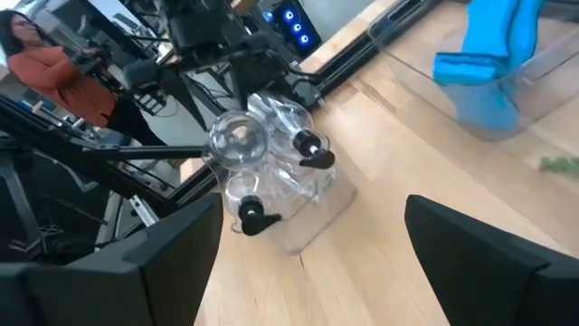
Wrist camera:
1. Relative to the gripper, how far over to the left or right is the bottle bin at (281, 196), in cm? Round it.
left: 2
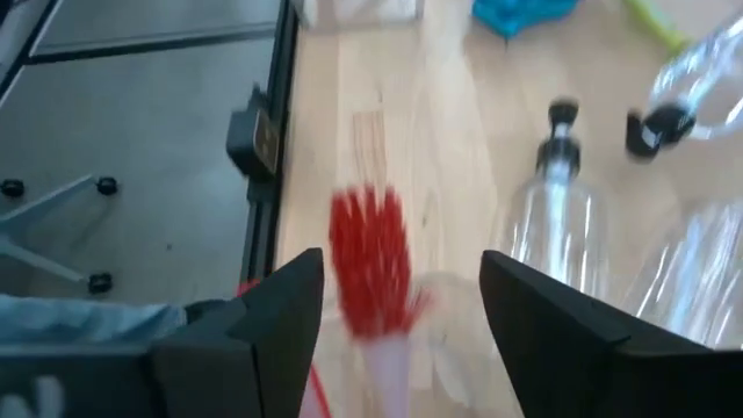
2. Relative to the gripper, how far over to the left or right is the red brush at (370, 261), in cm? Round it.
left: 1
